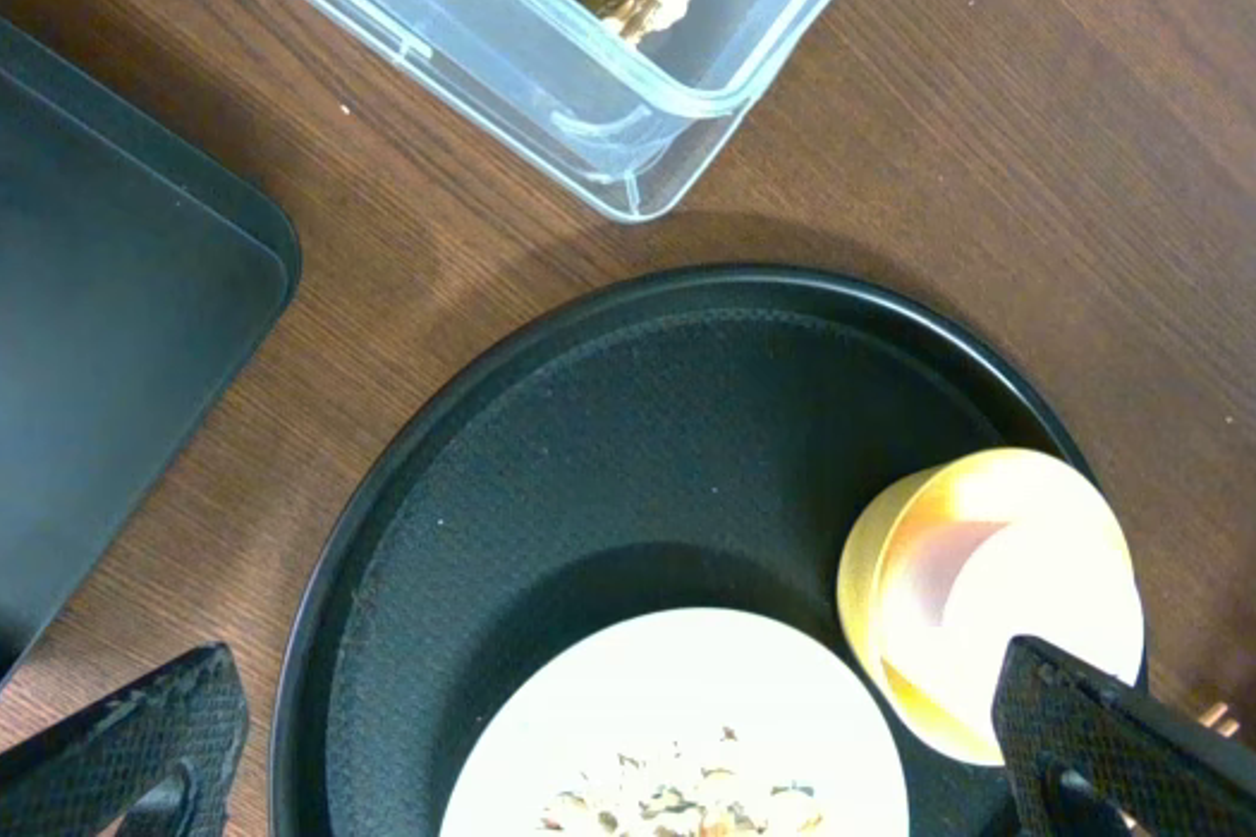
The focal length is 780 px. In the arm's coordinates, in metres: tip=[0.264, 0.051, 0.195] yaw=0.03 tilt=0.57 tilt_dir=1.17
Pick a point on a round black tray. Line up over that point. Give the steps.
Round black tray: at (642, 465)
Spot straight below the gripper: (483, 527)
Gap right in the image ≈ 0.062 m
Gap up in the image ≈ 0.024 m
Image right, in the arm's axes = (cos(yaw), sin(yaw)) = (cos(0.03), sin(0.03)) = (1.000, 0.030)
Image up, in the arm's axes = (-sin(yaw), cos(yaw)) = (-0.030, 1.000)
Move = gap right * image right + gap up * image up = 0.062 * (1.000, 0.030) + 0.024 * (-0.030, 1.000) = (0.061, 0.026) m
New position = tip + move = (0.264, 0.051) + (0.061, 0.026) = (0.325, 0.077) m
Distance to move = sqrt(0.061^2 + 0.026^2) = 0.066 m
Already lined up (within 0.02 m)? 0.066 >= 0.02, so no
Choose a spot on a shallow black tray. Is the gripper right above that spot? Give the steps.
Shallow black tray: at (80, 264)
Spot straight below the gripper: (483, 527)
Gap right in the image ≈ -0.137 m
Gap up in the image ≈ 0.091 m
Image right, in the arm's axes = (cos(yaw), sin(yaw)) = (cos(0.03), sin(0.03)) = (1.000, 0.030)
Image up, in the arm's axes = (-sin(yaw), cos(yaw)) = (-0.030, 1.000)
Move = gap right * image right + gap up * image up = -0.137 * (1.000, 0.030) + 0.091 * (-0.030, 1.000) = (-0.140, 0.087) m
New position = tip + move = (0.264, 0.051) + (-0.140, 0.087) = (0.124, 0.138) m
Distance to move = sqrt((-0.140)^2 + 0.087^2) = 0.165 m
Lined up (within 0.02 m)? 0.165 >= 0.02, so no
